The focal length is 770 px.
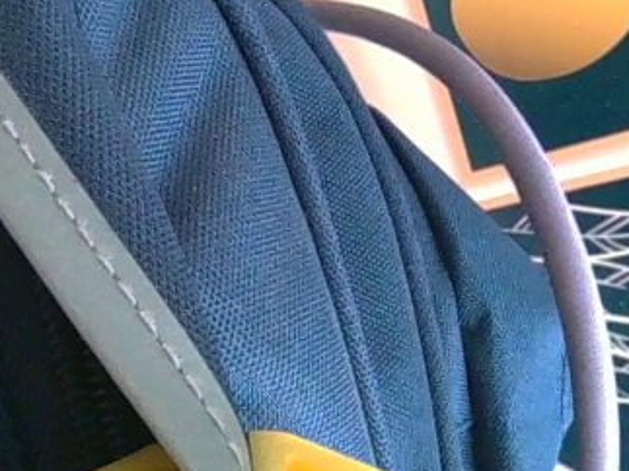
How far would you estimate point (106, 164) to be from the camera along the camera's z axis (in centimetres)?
8.5

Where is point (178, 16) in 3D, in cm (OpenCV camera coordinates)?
(-2.0, -3.2, 11.0)

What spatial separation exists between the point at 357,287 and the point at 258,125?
2.9cm

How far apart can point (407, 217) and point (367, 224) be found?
10 millimetres

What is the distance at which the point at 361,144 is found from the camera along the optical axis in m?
0.130

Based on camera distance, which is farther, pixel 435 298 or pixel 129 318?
pixel 435 298

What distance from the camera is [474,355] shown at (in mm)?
142

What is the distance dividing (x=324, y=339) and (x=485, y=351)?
4.5 centimetres

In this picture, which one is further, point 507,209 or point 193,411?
point 507,209

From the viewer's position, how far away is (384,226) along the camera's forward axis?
12.8cm

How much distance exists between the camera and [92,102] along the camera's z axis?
8.7 cm

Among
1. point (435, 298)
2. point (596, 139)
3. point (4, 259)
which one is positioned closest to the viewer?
point (4, 259)

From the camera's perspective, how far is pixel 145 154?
9.6 cm

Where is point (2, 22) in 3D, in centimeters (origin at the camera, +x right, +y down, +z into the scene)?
(-3.7, -2.5, 8.6)

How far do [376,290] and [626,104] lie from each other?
70.2 cm

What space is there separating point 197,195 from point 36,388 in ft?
0.107

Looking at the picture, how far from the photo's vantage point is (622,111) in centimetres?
75.5

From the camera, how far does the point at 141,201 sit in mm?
86

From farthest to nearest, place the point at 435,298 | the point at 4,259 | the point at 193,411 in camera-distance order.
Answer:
the point at 435,298 → the point at 4,259 → the point at 193,411

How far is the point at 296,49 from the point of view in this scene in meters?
0.126

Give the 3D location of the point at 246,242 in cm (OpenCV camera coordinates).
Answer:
(-0.9, 0.1, 10.2)

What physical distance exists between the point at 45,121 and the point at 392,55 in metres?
0.786
